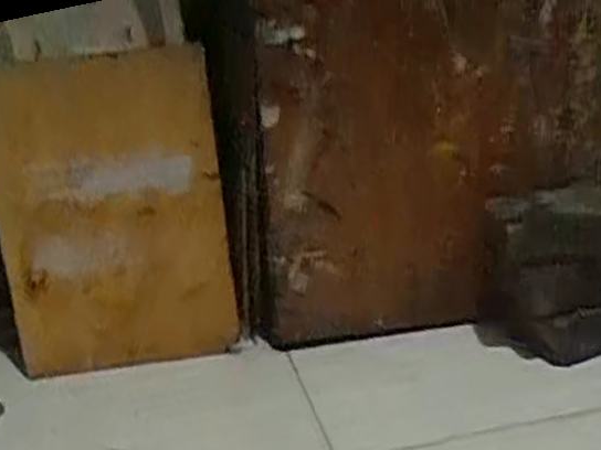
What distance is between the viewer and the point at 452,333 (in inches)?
42.94

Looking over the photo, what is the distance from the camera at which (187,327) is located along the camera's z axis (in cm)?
108.4

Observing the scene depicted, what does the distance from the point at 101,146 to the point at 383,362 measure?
43.9 cm

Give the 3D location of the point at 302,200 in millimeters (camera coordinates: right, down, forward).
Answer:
(2, -30, 1009)

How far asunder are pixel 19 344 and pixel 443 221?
56.8cm

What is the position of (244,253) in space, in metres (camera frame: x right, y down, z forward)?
(-0.071, 0.036, 1.072)

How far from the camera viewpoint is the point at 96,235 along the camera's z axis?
105.3cm

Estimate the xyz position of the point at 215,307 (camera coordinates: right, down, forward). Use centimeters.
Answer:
(-10.9, 10.7, 108.5)

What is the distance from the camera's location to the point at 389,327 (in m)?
1.10

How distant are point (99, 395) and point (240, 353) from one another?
0.632ft

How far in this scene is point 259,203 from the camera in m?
1.03

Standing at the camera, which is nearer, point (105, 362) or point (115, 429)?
point (115, 429)

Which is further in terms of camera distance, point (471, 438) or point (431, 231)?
point (431, 231)

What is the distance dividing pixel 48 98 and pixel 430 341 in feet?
1.87

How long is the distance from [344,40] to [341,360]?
403mm

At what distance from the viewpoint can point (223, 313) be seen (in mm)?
1082

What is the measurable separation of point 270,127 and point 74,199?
270mm

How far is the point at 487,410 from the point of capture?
36.38 inches

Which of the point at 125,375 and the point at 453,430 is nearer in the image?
the point at 453,430

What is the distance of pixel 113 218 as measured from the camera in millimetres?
1050

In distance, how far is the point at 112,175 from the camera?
3.391ft
